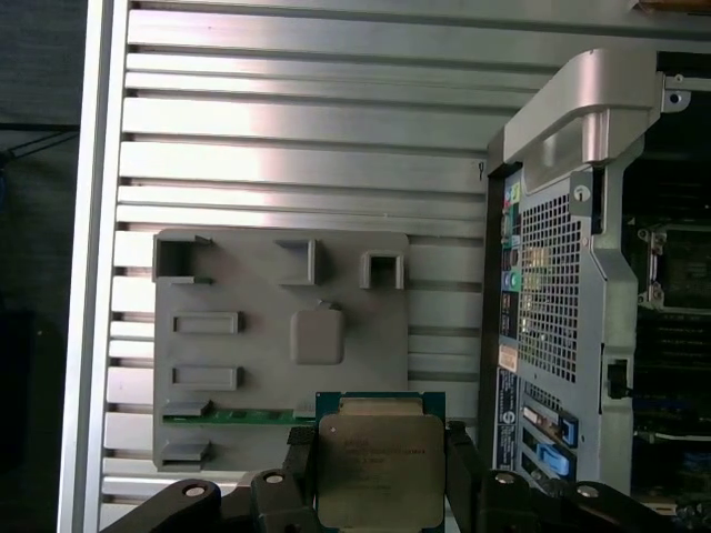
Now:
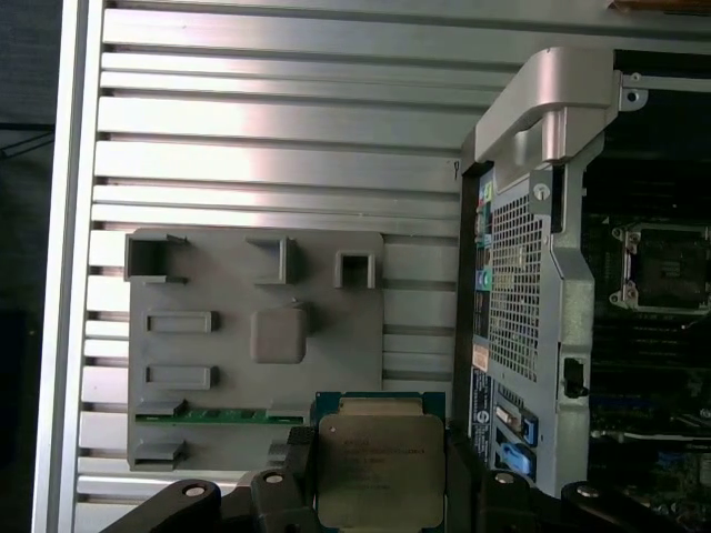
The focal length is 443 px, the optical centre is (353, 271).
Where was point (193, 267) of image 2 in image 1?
[219, 267]
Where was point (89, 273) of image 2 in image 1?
[114, 274]
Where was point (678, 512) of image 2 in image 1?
[704, 513]
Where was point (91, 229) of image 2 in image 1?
[116, 230]
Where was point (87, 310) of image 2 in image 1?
[112, 311]
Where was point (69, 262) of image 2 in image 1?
[94, 263]
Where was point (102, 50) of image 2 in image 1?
[127, 51]
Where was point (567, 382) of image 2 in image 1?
[610, 383]
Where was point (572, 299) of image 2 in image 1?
[615, 300]
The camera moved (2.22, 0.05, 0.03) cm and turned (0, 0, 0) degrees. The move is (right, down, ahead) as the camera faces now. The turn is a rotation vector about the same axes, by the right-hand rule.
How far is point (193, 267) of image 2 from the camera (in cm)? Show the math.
In image 1: (219, 267)
Lens distortion: small
With the camera's turn undone = (219, 267) rotated by (0, 0, 0) degrees = (219, 267)
Shift in x = 219 - 193 = 26 px
Pixels from centre = 219 - 353 = -134 px
Depth = (focal length * move right - pixels from centre * move ahead) / shift = (443 * 2.22 - (-134) * 0.03) / 26 = (983.46 - (-4.02)) / 26 = 987.48 / 26 = 38.0 cm
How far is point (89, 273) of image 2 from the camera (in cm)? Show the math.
In image 1: (114, 274)
Lens distortion: small
With the camera's turn undone = (114, 274) rotated by (0, 0, 0) degrees = (114, 274)
Shift in x = 114 - 89 = 25 px
Pixels from centre = 114 - 353 = -239 px
Depth = (focal length * move right - pixels from centre * move ahead) / shift = (443 * 2.22 - (-239) * 0.03) / 25 = (983.46 - (-7.17)) / 25 = 990.63 / 25 = 39.6 cm
